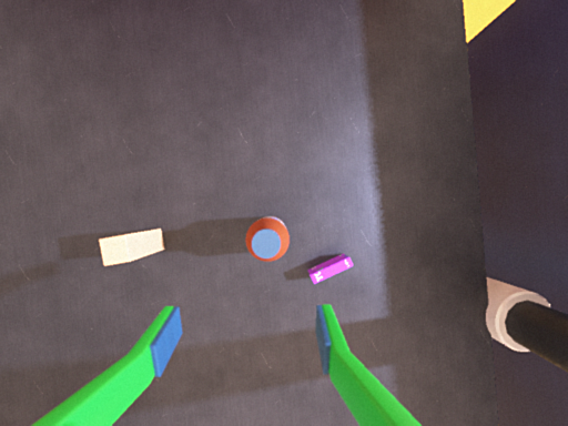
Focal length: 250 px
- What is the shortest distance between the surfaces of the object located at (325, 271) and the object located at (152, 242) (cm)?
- Approximately 21 cm.
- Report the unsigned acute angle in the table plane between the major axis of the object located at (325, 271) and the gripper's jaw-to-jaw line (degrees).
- Approximately 24°.
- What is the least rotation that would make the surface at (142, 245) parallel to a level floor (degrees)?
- Approximately 90°.
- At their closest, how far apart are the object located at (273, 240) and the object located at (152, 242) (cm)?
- Approximately 13 cm.
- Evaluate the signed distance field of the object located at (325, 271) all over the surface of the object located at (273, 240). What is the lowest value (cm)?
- Approximately 5 cm.
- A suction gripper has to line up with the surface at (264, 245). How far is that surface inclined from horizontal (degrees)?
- Approximately 0°.
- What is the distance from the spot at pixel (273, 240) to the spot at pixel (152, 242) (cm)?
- Approximately 19 cm.
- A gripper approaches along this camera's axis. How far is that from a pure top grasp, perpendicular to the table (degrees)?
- Approximately 2°.
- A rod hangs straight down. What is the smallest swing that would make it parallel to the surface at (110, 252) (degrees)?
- Approximately 90°.
